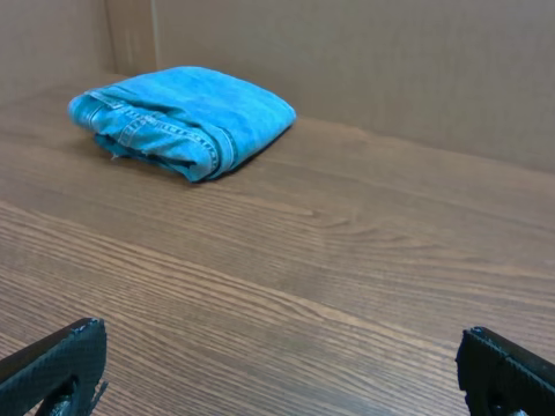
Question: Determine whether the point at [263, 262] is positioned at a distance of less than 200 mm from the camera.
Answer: nope

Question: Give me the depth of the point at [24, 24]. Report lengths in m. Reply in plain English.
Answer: Seen from the camera, the point at [24, 24] lies at a depth of 0.544 m.

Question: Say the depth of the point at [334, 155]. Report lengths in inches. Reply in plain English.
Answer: Measured from the camera, the point at [334, 155] is 20.6 in away.

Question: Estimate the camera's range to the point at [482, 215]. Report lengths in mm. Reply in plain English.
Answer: From where the picture was taken, the point at [482, 215] is about 438 mm away.

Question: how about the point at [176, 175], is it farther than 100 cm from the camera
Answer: nope

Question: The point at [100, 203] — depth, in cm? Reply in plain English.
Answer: The point at [100, 203] lies at roughly 38.8 cm from the camera.

